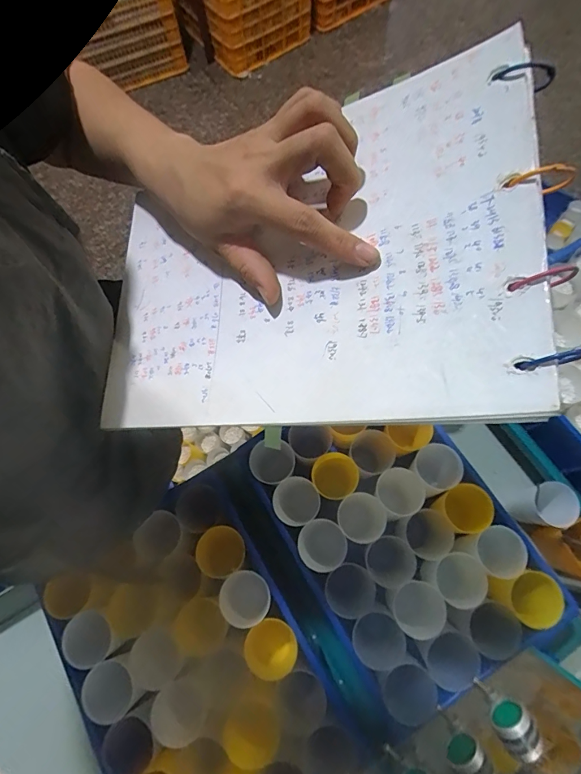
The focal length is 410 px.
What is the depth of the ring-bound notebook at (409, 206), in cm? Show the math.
Edge pixels: (129, 229), (545, 229)
True size ≈ 26.3 cm
Apparent size = 545 - 129 = 416 px
Distance = focal length * true size / apparent size = 410 * 26.3 / 416 = 25.9 cm
